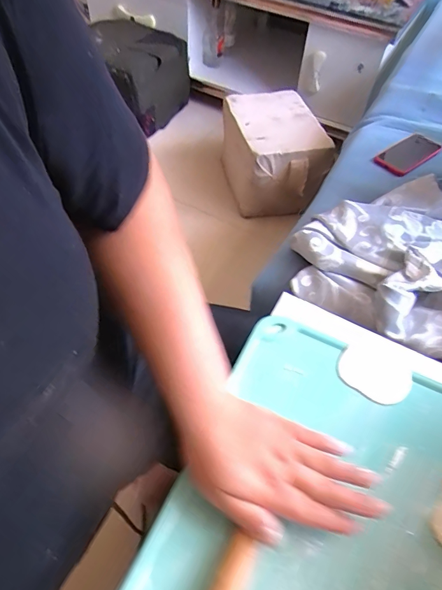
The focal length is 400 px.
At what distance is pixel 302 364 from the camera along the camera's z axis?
0.403 m

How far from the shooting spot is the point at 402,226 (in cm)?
65.9

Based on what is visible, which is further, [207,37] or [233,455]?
[207,37]

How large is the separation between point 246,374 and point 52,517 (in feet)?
0.656

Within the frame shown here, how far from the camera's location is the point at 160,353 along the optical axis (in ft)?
1.025

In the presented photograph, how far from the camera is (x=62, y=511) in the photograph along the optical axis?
277 mm

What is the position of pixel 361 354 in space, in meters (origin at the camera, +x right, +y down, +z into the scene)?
(0.143, 0.061, 0.409)

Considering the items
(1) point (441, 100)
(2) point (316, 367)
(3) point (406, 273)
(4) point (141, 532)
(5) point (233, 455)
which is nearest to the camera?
(5) point (233, 455)

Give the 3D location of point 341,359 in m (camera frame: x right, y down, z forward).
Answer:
(0.121, 0.065, 0.405)

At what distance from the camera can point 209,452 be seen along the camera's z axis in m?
0.298

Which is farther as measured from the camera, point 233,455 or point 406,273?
point 406,273

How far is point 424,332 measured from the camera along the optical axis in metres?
0.524

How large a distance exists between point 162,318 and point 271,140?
1009mm

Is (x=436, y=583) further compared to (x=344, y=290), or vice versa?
(x=344, y=290)

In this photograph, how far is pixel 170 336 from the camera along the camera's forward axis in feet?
1.023

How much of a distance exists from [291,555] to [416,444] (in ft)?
0.496

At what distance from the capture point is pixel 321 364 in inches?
15.85

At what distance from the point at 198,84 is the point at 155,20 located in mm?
302

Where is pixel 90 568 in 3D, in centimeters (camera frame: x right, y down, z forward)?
(-23.9, 49.8, 73.2)

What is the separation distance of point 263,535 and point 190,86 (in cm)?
176.9

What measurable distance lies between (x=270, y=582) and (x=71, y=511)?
15.4 centimetres

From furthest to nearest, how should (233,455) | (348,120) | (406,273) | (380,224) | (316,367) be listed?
(348,120)
(380,224)
(406,273)
(316,367)
(233,455)

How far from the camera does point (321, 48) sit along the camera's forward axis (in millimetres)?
1375
